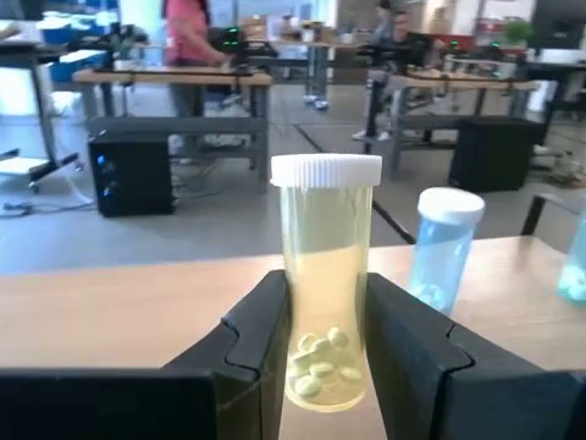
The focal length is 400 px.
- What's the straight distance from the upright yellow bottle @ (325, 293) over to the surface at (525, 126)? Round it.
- About 355 centimeters apart.
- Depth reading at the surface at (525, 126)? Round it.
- The surface at (525, 126) sits about 306 centimeters away.
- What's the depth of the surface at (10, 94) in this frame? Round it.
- Depth: 364 centimeters.
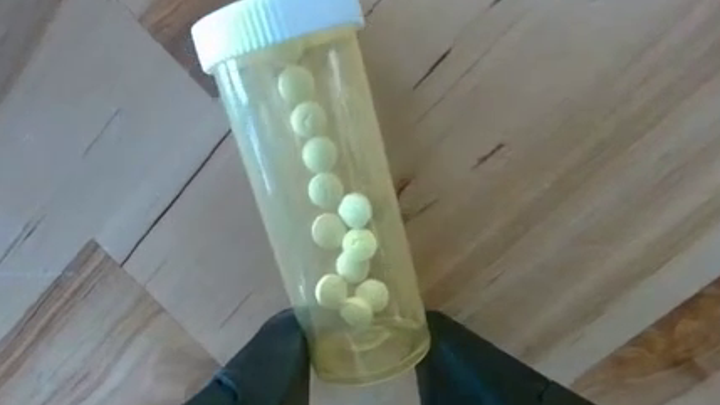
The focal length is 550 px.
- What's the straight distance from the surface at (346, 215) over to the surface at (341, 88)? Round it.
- About 2 centimeters apart.
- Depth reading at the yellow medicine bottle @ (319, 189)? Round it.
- The yellow medicine bottle @ (319, 189) sits about 9 centimeters away.
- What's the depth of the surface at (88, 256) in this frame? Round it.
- Depth: 11 centimeters.
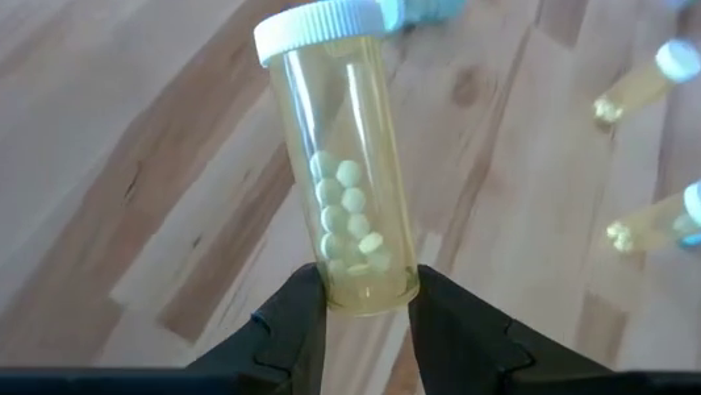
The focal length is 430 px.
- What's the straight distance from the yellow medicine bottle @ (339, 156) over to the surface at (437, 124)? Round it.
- About 20 centimeters apart.
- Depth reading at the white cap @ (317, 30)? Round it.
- The white cap @ (317, 30) sits about 9 centimeters away.
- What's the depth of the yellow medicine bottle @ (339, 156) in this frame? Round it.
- Depth: 9 centimeters.
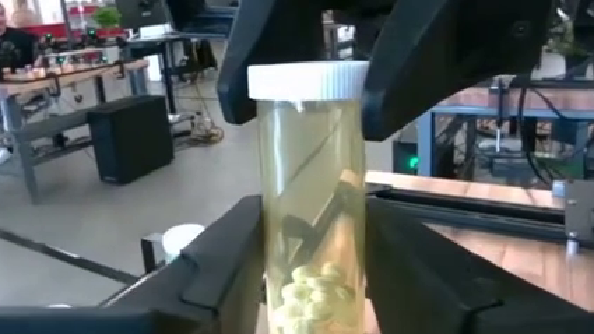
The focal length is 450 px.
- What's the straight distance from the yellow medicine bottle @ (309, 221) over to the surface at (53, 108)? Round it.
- About 407 centimeters apart.
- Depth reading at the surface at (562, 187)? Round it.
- The surface at (562, 187) sits about 74 centimeters away.
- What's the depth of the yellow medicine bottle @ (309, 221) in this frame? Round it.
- Depth: 10 centimeters.
